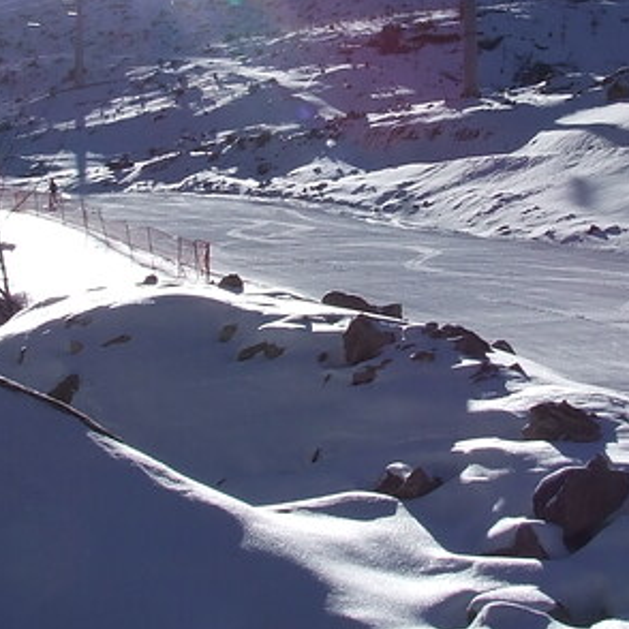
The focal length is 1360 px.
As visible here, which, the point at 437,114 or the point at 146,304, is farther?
the point at 437,114

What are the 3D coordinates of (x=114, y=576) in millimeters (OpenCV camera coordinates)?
(-900, 1186, 6313)

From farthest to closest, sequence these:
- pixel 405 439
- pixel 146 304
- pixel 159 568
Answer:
pixel 146 304
pixel 405 439
pixel 159 568

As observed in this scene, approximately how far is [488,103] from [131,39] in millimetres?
37318

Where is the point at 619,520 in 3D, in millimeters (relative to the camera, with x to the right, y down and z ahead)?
(1551, 1052, 6847)

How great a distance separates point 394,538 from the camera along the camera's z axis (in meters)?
7.23

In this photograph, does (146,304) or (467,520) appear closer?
(467,520)

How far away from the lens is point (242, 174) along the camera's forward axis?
4330cm

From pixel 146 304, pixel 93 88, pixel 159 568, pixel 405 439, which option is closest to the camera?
pixel 159 568

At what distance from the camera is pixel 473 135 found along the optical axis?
1493 inches

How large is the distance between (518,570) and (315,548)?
101 cm

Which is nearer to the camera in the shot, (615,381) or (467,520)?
(467,520)

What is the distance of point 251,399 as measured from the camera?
33.8 feet

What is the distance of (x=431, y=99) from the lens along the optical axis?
49483 mm

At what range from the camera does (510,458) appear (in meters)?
7.97

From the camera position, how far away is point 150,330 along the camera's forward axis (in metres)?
11.8

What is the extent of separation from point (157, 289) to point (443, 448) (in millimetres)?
4748

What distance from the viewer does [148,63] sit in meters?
65.9

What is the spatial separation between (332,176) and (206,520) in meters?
33.1

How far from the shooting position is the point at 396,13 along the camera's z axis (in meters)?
64.9

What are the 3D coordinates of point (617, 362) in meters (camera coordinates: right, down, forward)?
(3.10, 0.50, 13.75)

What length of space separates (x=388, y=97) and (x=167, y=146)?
330 inches

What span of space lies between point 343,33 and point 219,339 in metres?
51.8
